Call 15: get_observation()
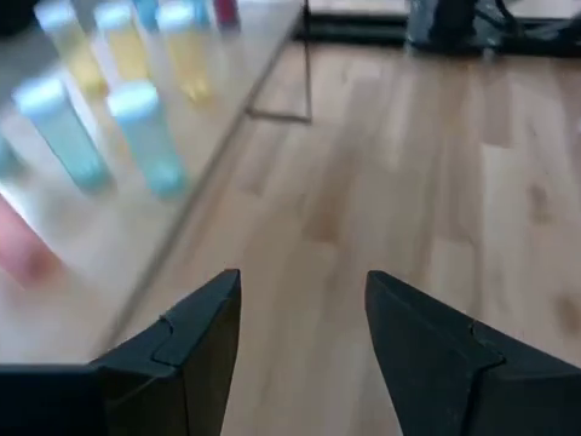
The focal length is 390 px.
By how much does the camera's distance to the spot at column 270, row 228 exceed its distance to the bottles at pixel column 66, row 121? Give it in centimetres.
18.3
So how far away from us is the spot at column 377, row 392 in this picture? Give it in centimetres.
29.1
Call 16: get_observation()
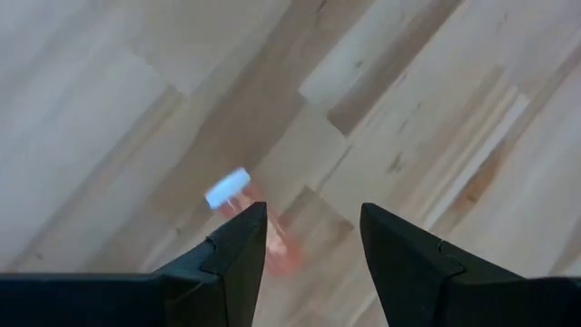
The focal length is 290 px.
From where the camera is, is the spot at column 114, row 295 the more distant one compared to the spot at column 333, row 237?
no
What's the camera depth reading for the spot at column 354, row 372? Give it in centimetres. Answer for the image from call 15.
30.1
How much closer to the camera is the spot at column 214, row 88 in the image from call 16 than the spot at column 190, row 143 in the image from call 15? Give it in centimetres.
9.3
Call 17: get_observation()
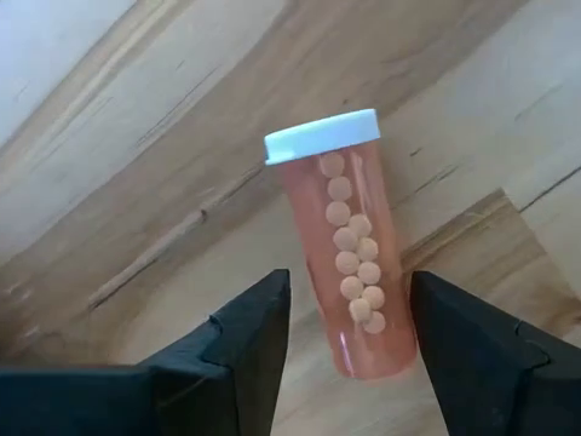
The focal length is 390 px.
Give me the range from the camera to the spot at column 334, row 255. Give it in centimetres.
9.2
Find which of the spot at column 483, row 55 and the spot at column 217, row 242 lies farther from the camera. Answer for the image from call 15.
spot at column 483, row 55
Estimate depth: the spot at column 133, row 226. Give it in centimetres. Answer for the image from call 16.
16.8
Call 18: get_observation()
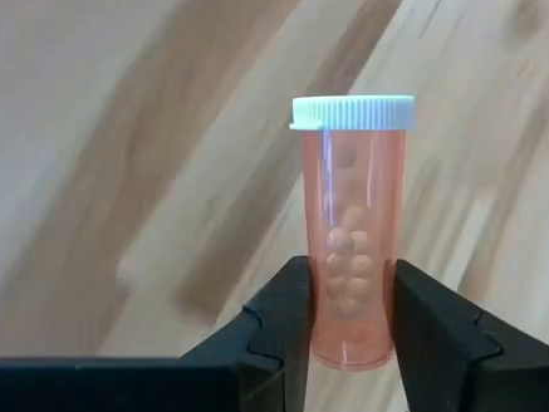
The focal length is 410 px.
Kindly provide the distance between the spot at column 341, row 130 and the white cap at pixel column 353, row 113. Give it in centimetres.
0.4
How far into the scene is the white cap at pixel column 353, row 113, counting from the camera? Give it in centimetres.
8.2
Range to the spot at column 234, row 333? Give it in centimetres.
6.6
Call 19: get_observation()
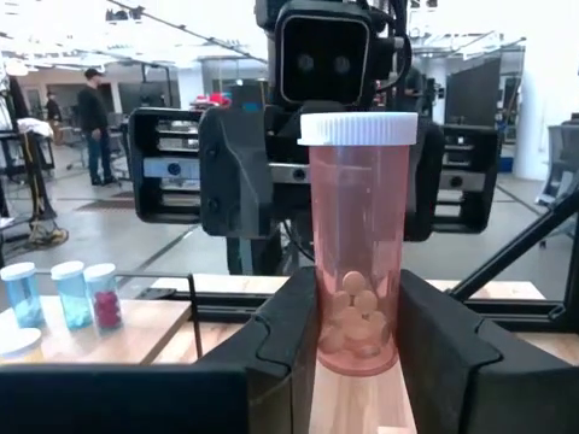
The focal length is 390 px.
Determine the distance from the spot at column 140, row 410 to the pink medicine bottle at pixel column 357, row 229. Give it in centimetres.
6.4
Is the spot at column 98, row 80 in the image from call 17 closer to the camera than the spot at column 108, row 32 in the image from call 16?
yes
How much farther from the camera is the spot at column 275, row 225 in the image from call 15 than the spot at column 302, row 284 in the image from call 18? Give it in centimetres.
31.2
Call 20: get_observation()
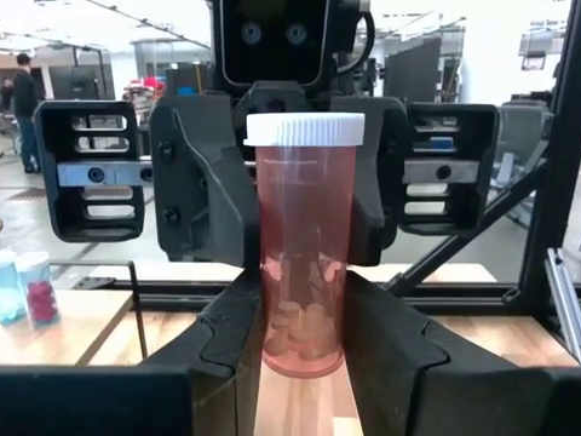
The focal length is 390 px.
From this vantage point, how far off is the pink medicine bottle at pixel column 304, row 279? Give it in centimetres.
10.0
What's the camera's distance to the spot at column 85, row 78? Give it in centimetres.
464.0
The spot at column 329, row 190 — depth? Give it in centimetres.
9.6
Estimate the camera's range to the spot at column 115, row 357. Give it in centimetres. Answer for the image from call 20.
51.6
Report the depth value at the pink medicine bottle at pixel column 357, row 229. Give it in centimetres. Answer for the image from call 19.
9.1
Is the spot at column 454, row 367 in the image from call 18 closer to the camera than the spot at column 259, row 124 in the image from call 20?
yes
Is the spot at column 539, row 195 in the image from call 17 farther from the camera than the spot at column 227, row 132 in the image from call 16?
no
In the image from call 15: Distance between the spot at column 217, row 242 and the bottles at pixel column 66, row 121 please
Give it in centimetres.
20.0
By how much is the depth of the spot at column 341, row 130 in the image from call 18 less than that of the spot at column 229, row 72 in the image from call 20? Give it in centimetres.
8.5
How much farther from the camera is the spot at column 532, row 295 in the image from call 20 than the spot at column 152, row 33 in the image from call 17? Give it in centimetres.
48.4
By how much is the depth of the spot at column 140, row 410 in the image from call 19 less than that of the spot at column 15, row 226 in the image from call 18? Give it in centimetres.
12.5
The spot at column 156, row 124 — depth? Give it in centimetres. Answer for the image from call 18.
17.5
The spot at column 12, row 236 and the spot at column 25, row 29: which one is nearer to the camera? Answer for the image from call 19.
spot at column 12, row 236
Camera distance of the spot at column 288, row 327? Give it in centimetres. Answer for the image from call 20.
10.4
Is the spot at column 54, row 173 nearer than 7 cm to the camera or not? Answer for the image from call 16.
no
